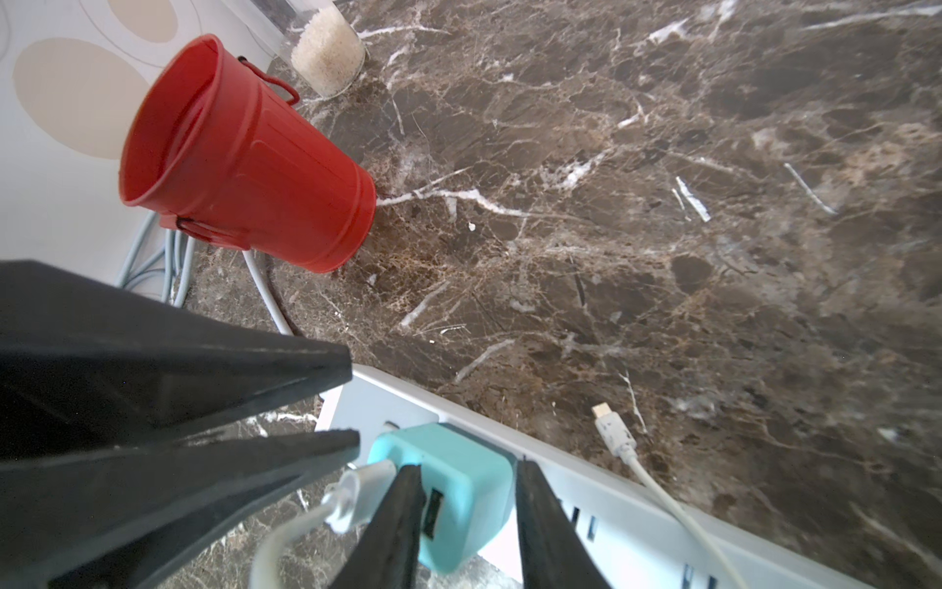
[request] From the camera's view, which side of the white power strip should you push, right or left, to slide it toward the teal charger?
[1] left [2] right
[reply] 2
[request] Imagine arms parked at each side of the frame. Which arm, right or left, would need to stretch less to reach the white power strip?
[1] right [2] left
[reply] 1
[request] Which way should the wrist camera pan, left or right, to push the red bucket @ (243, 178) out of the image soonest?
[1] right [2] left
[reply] 1
